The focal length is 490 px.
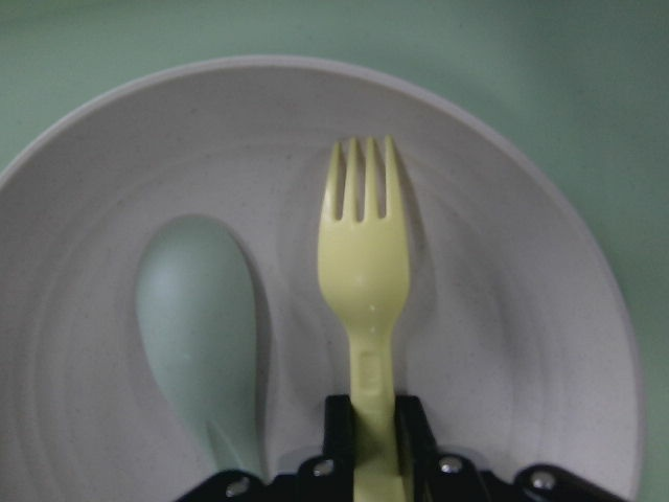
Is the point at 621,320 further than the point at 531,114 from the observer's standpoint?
No

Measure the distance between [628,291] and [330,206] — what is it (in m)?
0.097

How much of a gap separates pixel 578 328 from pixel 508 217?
0.036 meters

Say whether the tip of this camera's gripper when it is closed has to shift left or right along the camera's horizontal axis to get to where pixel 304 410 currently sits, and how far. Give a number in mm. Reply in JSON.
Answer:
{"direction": "left", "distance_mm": 22}

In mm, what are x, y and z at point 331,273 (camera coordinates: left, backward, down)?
(1, -145, 6)

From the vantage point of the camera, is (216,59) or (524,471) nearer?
(524,471)

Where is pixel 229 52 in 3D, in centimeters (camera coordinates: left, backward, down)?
(3.3, -14.8, -6.1)

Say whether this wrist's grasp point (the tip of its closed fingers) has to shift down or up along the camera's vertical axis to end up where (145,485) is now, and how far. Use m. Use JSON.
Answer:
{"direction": "down", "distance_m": 0.020}

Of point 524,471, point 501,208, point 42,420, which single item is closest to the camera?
point 524,471

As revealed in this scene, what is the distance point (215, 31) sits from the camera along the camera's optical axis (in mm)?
148

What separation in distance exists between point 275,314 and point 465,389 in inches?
2.56

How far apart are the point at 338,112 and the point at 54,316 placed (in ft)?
0.355

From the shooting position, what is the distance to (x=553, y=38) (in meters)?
0.144

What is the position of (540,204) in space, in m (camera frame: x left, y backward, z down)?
(-0.052, -0.124, -0.012)

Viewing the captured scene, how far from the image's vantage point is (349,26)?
146 mm

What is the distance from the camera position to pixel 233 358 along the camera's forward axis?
0.469 feet

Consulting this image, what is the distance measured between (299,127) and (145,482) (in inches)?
4.98

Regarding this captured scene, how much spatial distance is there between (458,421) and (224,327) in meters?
0.080

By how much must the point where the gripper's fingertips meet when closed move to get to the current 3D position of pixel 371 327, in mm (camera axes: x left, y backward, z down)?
(2, 15, -35)

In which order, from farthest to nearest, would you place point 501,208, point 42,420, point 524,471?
point 42,420 > point 501,208 > point 524,471

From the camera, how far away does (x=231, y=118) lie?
0.138 m

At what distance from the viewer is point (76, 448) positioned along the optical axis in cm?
15.9

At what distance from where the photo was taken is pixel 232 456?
151 millimetres

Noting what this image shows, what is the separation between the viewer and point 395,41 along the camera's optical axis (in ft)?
0.478

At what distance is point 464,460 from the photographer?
0.373ft

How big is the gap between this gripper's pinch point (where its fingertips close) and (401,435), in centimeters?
1.8
